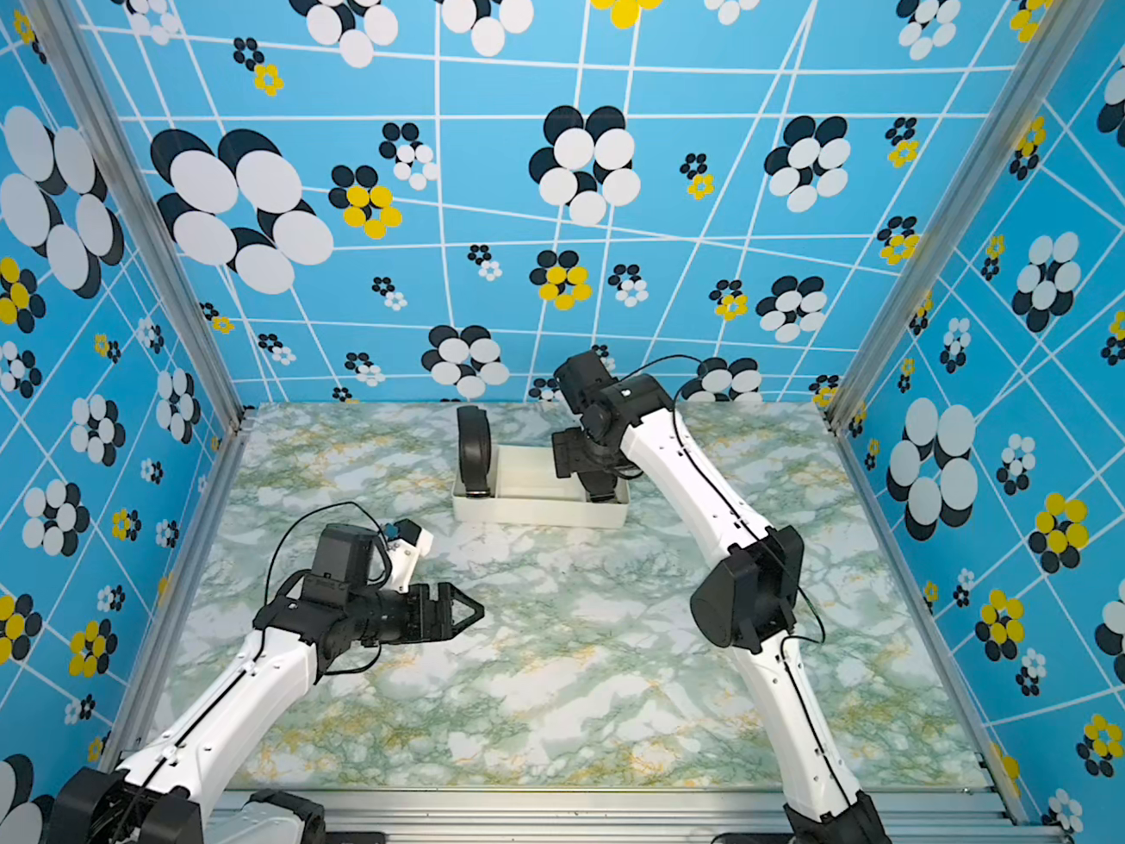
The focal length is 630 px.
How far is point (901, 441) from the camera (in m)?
1.084
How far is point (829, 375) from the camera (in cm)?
120.3
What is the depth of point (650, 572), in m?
1.008
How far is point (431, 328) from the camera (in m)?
1.132
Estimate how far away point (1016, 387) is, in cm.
85.0
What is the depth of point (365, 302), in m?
1.083
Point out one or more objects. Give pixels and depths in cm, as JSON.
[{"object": "long black leather belt", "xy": [475, 434], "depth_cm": 97.0}]
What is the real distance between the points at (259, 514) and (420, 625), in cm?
49.7
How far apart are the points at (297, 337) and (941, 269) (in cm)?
105.9
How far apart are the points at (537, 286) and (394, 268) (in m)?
0.240
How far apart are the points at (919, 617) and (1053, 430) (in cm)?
36.5
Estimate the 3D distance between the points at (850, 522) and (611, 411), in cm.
60.5
